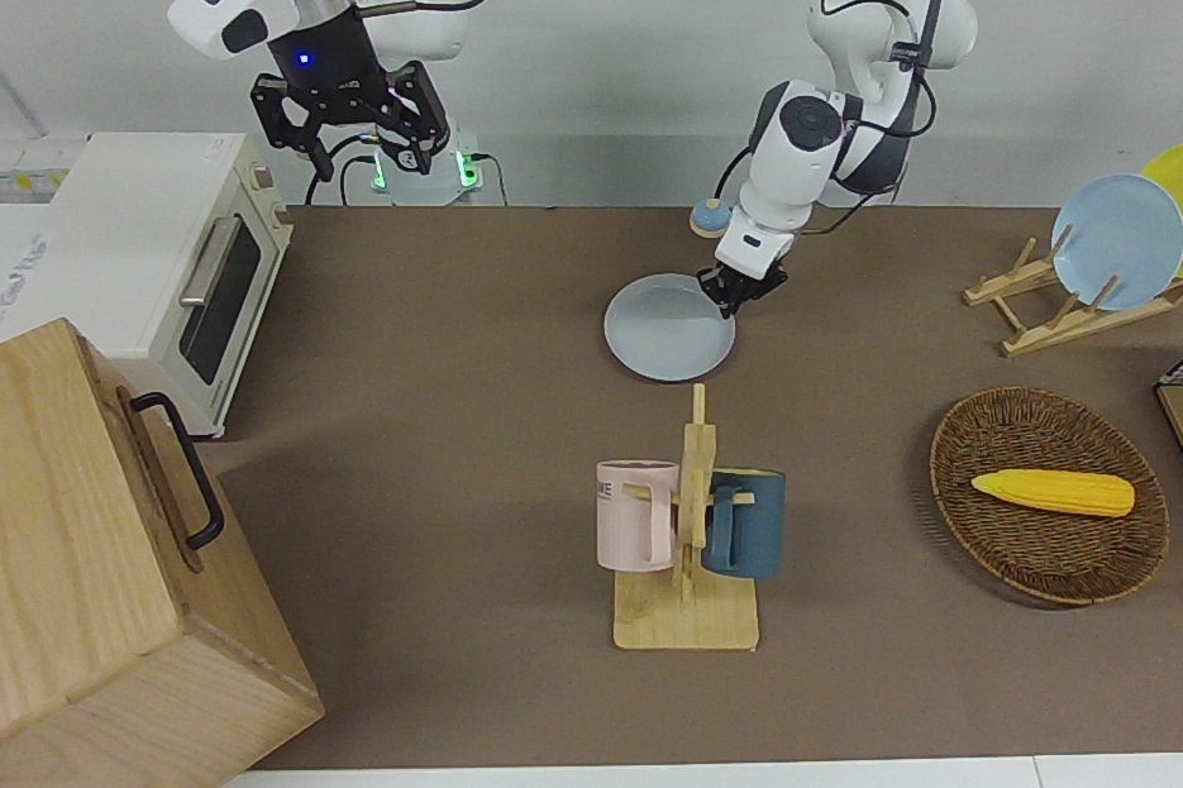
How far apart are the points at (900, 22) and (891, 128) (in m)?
0.117
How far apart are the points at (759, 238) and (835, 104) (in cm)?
17.6
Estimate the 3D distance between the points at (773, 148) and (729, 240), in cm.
12.6
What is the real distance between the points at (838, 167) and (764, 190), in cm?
10.9
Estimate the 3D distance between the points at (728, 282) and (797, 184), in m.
0.212
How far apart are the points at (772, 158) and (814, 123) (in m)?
0.056
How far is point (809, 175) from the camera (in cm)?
84.0
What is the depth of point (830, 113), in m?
0.830
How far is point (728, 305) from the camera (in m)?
1.077
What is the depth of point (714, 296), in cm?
104.8
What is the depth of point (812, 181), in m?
0.849
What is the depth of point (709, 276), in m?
1.025
